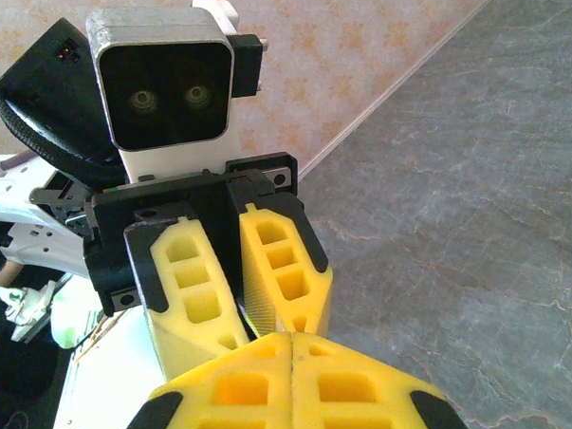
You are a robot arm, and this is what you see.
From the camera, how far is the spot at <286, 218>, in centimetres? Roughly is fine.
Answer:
The camera is 15 centimetres from the spot at <286, 218>.
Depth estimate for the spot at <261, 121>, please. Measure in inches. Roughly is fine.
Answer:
29 inches or so.
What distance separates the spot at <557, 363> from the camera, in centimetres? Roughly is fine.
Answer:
30 centimetres.
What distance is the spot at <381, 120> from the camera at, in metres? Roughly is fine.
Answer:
About 0.64 metres.
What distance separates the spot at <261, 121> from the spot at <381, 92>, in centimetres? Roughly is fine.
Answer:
approx 26 centimetres
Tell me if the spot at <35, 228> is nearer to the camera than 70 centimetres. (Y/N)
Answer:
Y
